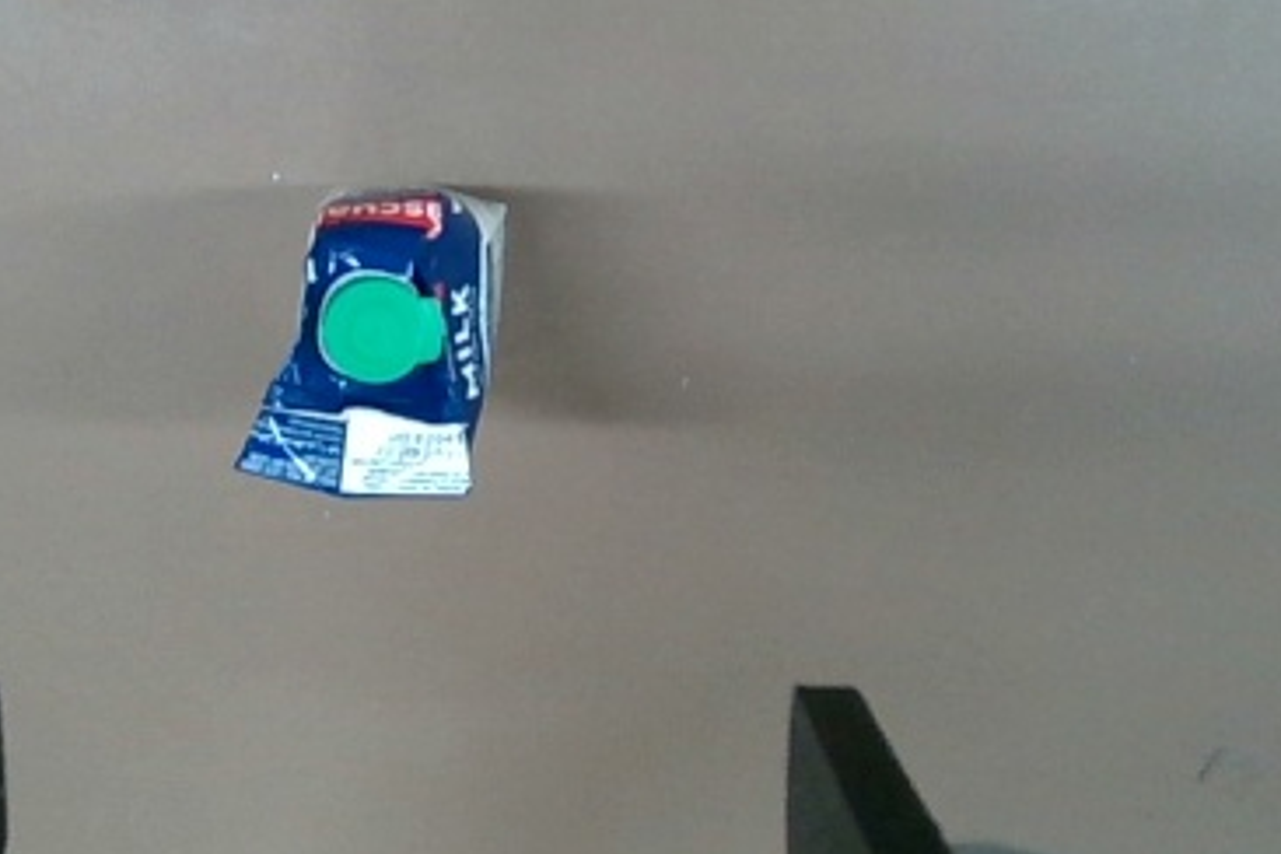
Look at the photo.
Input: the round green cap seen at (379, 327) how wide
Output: I'd estimate 1.4 inches.
